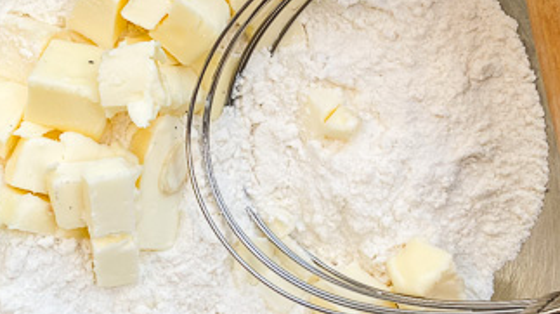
longest dimension the butter cube at (160,183)
Answer in a sentence.
The length of the butter cube at (160,183) is about 0.04m.

Where along the depth axis is the butter cube at (160,183), counting from the camera? Answer in a sentence.
The butter cube at (160,183) is at a depth of 0.37m.

